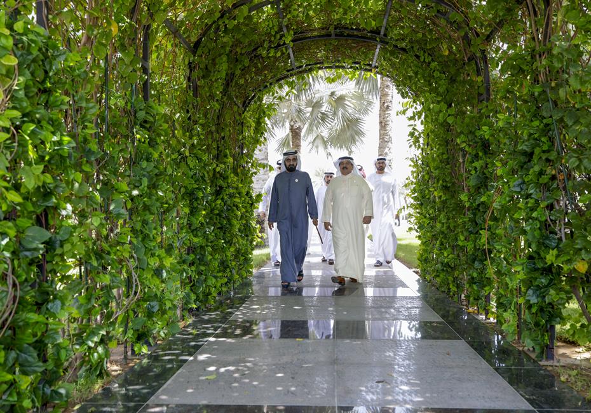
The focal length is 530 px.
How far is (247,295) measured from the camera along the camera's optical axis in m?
6.86

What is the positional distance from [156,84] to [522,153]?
3.19 m

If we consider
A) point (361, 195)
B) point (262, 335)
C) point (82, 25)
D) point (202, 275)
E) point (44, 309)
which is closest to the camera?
point (44, 309)

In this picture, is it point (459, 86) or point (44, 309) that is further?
point (459, 86)

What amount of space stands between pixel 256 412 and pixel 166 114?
2.47m

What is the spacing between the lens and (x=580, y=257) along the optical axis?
330 centimetres

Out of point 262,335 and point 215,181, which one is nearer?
point 262,335

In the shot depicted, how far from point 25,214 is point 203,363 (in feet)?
6.39

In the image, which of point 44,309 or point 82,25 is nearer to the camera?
point 44,309

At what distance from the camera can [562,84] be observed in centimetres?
355

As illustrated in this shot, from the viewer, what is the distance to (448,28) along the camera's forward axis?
5.99m

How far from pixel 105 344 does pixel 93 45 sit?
6.05ft

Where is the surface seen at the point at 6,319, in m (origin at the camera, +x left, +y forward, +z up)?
(1.28, 2.35, -0.50)

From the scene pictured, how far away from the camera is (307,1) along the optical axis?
6344 millimetres

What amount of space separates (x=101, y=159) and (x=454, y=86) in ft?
14.4

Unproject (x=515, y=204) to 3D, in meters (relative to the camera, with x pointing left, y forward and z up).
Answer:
(-1.66, 3.98, 0.02)

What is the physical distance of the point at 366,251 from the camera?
14.5 metres

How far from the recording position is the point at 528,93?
3771mm

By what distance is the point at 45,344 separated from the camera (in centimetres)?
255

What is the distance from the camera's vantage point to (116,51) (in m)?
3.75

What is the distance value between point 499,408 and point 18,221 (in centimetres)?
271

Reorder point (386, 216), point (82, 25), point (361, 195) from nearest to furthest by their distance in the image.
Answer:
point (82, 25)
point (361, 195)
point (386, 216)

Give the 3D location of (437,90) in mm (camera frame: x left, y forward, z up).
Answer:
(-1755, 6531, 1433)
